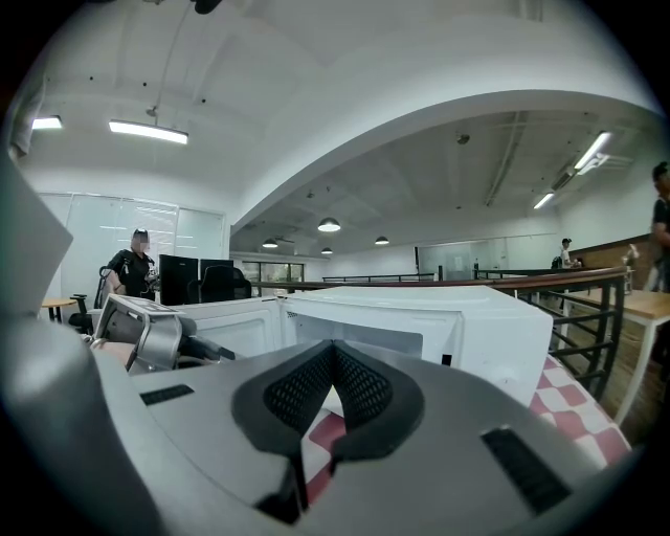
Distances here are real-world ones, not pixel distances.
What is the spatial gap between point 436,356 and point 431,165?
390.0 centimetres

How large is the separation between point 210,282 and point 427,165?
4.041 meters

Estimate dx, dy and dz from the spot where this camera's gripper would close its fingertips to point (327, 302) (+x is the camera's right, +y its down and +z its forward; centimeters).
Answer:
(-0.9, 0.8, 16.3)

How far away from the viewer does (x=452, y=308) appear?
0.530 feet

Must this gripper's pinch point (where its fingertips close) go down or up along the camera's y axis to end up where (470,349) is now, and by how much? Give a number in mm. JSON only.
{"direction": "down", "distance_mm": 37}

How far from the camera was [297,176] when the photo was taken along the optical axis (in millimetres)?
1571

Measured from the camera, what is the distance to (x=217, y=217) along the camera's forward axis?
2.651 metres

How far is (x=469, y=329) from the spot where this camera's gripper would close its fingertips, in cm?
14.9

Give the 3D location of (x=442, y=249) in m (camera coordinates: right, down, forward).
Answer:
(3.707, -0.602, 4.941)

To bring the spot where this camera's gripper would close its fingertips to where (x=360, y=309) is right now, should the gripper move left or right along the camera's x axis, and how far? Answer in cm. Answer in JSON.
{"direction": "right", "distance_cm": 4.3}

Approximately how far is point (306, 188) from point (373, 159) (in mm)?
1715

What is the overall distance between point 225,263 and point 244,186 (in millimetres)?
2150

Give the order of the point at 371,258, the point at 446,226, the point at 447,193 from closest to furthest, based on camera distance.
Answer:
the point at 447,193
the point at 446,226
the point at 371,258

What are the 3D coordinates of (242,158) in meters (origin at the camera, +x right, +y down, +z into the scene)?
(-2.052, -2.357, 2.746)

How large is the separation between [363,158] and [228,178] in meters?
2.829

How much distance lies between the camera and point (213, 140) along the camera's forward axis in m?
2.077

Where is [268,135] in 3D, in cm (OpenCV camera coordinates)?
(-122.8, -236.8, 223.6)

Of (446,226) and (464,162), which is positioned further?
(446,226)

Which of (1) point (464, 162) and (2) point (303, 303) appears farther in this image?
(1) point (464, 162)

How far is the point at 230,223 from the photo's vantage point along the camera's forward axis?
2.851 meters

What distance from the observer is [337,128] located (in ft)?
3.981

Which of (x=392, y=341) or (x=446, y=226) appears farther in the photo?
(x=446, y=226)

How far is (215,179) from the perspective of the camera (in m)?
2.502

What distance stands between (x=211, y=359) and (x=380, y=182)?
4.170 metres

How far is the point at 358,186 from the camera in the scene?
369.8cm

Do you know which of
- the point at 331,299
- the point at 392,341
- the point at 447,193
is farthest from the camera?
the point at 447,193

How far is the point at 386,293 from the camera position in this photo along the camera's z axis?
12.64 inches
